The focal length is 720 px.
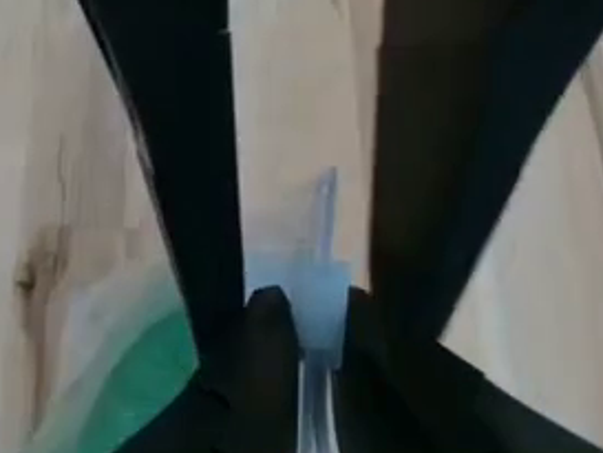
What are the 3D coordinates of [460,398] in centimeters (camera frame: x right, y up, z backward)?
(1.5, -1.7, -7.2)

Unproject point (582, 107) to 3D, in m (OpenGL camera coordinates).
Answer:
(0.130, 0.056, -0.345)

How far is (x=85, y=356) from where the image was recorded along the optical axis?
240mm

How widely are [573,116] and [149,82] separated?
0.296m

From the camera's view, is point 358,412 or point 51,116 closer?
point 358,412

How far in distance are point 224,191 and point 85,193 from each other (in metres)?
0.179

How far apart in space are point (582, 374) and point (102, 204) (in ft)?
0.654

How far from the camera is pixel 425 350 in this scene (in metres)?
0.084

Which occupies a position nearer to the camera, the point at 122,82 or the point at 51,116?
the point at 122,82

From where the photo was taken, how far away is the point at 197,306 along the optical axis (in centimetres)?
9.8

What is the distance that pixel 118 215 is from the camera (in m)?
0.260

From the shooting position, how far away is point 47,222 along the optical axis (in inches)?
9.87

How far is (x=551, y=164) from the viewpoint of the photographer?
32.9cm

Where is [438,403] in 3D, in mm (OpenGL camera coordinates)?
(13, -17, -71)

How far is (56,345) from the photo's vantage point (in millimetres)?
238

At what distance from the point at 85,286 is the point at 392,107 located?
158mm

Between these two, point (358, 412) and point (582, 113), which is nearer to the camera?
point (358, 412)

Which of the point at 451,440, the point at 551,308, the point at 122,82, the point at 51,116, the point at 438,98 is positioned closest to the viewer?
the point at 451,440

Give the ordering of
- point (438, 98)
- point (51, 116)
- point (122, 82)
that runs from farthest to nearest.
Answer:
1. point (51, 116)
2. point (438, 98)
3. point (122, 82)

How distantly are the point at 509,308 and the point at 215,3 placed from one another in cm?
24.0

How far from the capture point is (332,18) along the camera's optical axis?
320mm

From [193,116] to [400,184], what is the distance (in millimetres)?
42

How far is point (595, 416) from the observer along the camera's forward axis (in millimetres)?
292
